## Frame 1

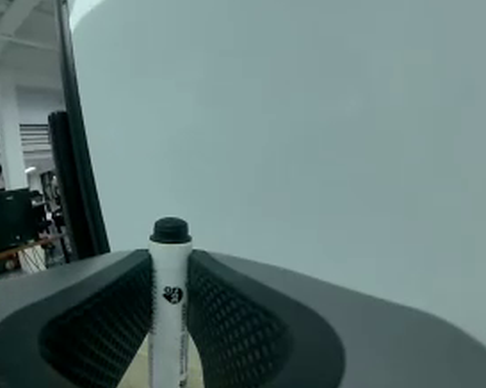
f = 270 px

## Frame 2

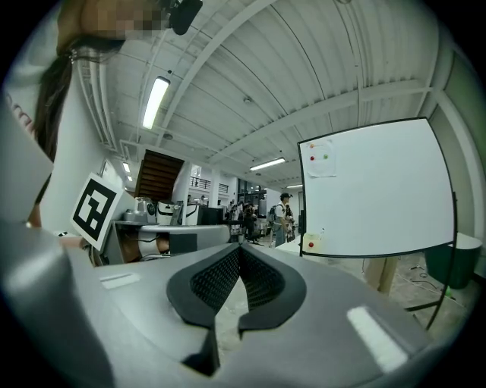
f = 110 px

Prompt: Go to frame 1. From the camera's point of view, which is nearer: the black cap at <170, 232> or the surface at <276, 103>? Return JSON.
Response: {"result": "black cap at <170, 232>"}

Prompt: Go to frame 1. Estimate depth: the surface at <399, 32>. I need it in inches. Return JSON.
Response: {"result_in": 4.4}

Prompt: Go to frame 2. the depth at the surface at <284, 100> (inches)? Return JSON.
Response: {"result_in": 57.1}

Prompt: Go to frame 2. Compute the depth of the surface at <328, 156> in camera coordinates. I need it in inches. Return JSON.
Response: {"result_in": 26.8}

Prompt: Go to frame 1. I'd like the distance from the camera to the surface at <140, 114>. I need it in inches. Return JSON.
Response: {"result_in": 6.6}

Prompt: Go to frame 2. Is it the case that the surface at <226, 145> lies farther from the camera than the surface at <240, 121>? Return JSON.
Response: {"result": true}

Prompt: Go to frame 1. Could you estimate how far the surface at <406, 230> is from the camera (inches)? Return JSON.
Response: {"result_in": 5.1}

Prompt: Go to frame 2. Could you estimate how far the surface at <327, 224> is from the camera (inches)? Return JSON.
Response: {"result_in": 24.9}

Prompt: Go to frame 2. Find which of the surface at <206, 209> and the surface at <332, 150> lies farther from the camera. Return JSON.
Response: {"result": "surface at <206, 209>"}

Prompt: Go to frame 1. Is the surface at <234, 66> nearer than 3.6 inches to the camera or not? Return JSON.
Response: {"result": false}

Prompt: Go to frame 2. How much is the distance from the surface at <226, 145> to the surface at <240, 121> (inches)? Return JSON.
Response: {"result_in": 35.1}

